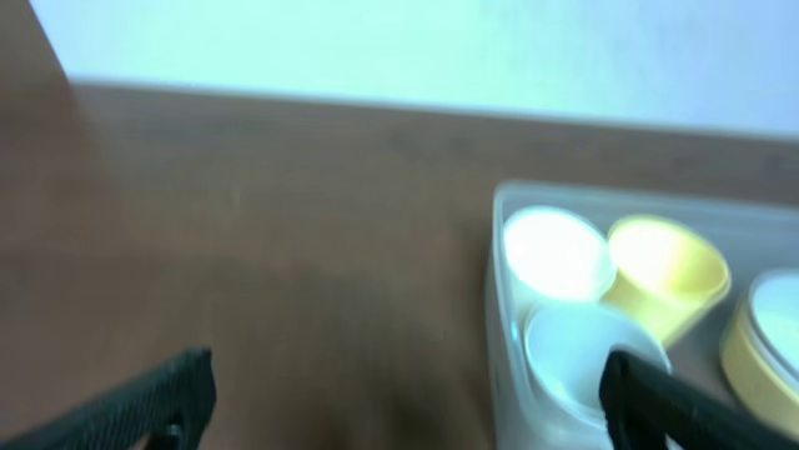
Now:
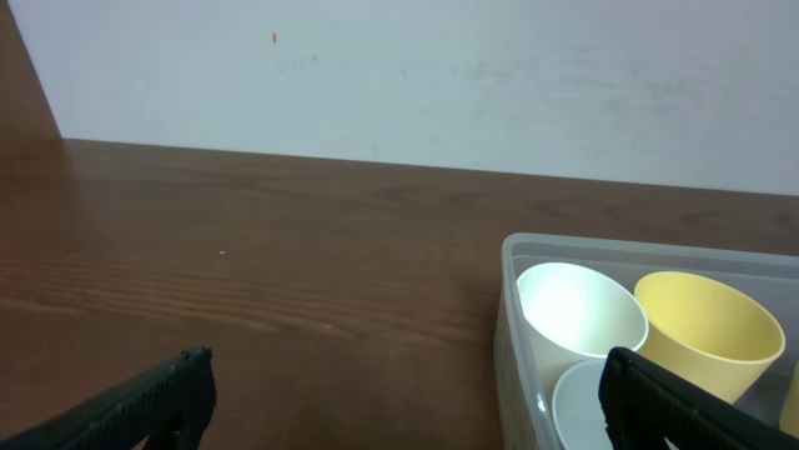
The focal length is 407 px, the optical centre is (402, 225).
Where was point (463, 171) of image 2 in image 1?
[463, 114]
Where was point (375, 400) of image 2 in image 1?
[381, 329]
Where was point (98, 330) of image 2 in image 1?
[137, 272]
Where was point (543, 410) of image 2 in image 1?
[516, 339]
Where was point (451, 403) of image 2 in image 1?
[445, 331]
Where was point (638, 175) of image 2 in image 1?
[635, 117]
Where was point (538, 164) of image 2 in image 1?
[537, 106]
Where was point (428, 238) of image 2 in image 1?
[428, 183]
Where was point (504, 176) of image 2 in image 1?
[503, 119]
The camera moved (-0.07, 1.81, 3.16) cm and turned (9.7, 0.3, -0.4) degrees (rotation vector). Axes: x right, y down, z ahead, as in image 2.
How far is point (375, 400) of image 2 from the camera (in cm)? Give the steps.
Match in image 1: (381, 329)
Lens distortion: small
With the camera's turn undone = (381, 329) rotated by (-9.7, -0.3, 0.4) degrees = (376, 406)
Parallax in y = 406 - 400 = 6 px, too small to triangulate
Depth ≈ 27.2 cm
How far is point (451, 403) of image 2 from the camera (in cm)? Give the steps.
Match in image 1: (445, 331)
Lens distortion: small
With the camera's turn undone = (445, 331) rotated by (-9.7, -0.3, 0.4) degrees = (444, 409)
Parallax in x = 444 - 451 = -7 px, too small to triangulate
Depth ≈ 27.5 cm
